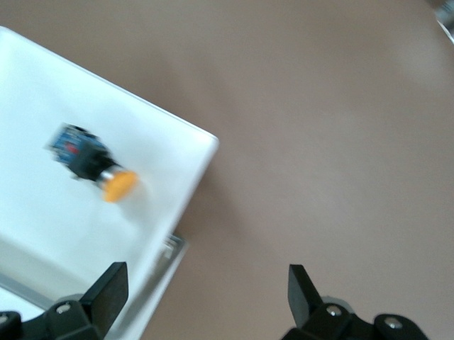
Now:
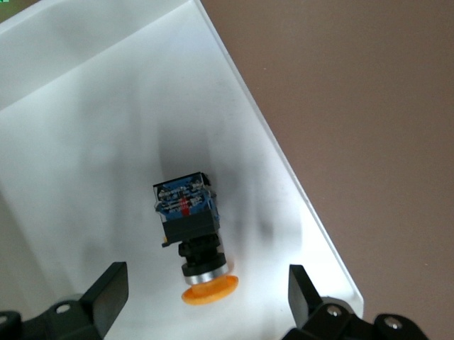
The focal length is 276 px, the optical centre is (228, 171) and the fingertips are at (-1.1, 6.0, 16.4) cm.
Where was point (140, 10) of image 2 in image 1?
out of view
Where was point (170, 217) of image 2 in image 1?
[69, 160]
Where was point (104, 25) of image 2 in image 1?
out of view
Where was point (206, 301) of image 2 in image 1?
[124, 196]
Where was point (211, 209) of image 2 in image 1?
[89, 141]
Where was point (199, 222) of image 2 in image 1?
[85, 151]
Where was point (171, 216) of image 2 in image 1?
[69, 159]
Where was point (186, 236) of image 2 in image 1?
[83, 164]
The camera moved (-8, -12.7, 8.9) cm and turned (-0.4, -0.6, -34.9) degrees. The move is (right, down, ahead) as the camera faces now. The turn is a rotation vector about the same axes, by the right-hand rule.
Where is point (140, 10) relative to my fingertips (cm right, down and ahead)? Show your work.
Match in image 1: out of view, so can't triangulate
Depth ≈ 19.4 cm
Right of the camera = (x − centre x) × depth / focal length = (140 − 228) × 19.4 / 276 = -6.2 cm
Down from the camera = (y − centre y) × depth / focal length = (10 − 171) × 19.4 / 276 = -11.3 cm
Offset = (right, down, depth) − fingertips = (-6.2, -11.3, 19.4) − (-1.1, 6.0, 16.4) = (-5.1, -17.3, 3.0) cm
Is that point where the fingertips would close? no
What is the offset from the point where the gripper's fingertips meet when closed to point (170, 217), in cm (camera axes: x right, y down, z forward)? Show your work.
Match in image 1: (69, 160)
Lens distortion: small
With the camera's turn undone = (69, 160) rotated by (0.4, 0.6, 34.9) degrees = (108, 70)
Shift in y = 70 − 217 = -147 px
Pixels from centre = 70 − 171 = -101 px
Depth = (focal length × move down − pixels from centre × move ahead) / shift = (276 × (-12.7) − (-101) × 8.9) / (-147) = (-3505.2 − (-898.9)) / (-147) = -2606.3 / (-147) = 17.7 cm
Right of the camera = (x − centre x) × depth / focal length = (170 − 228) × 17.7 / 276 = -3.7 cm
Down from the camera = (y − centre y) × depth / focal length = (217 − 171) × 17.7 / 276 = 2.9 cm
Offset = (right, down, depth) − fingertips = (-3.7, 2.9, 17.7) − (-1.1, 6.0, 16.4) = (-2.6, -3.1, 1.3) cm
Is that point where the fingertips would close? no
